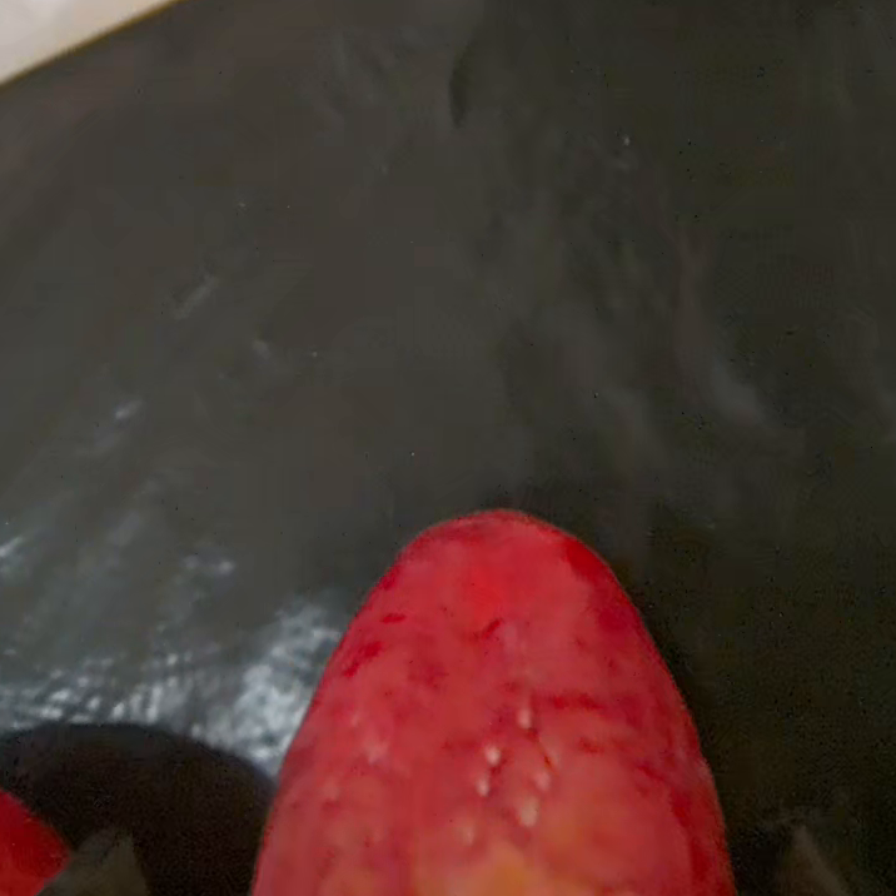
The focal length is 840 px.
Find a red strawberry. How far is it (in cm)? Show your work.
Position in the image: (482, 809)
Opposite edges: (263, 839), (726, 839)
Size in the image = 726 − 263 = 463 px
Actual size ≈ 5.0 cm
Depth = focal length × actual size / size in the image = 840 × 5.0 / 463 = 9.1 cm
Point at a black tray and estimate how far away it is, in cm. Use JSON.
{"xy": [663, 187], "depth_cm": 12.4}
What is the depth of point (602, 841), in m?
0.082
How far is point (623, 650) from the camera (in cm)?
10.0
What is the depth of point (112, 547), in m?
0.143
